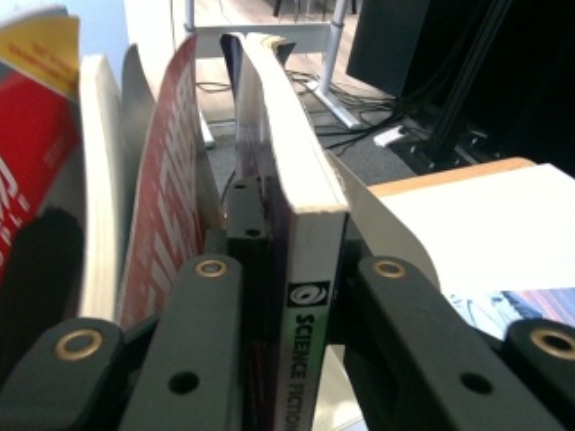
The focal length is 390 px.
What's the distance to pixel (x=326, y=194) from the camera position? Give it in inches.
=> 2.5 in.
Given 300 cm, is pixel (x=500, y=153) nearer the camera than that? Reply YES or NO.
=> YES.
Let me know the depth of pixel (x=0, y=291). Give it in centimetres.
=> 12.6 cm.
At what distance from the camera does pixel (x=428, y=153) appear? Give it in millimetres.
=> 1844 mm.
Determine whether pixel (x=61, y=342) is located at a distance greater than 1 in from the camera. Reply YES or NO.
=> YES.
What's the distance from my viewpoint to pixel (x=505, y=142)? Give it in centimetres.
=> 170.6 cm.
